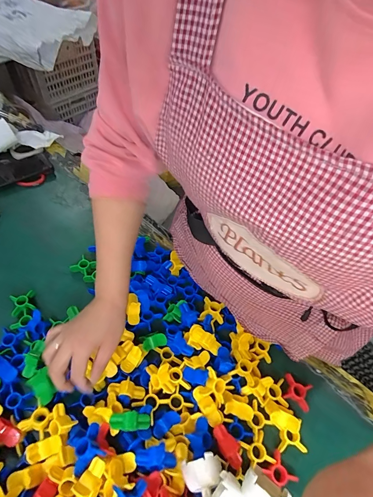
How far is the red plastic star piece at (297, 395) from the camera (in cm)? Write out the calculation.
Opposite edges: (286, 373), (307, 412)
True span ~ 7.0 cm
Apparent span = sqrt((307 - 286)**2 + (412 - 373)**2) = 44 px
Focal length ~ 290 px
Depth = focal length * true span / apparent span = 290 * 7.0 / 44 = 46.1 cm
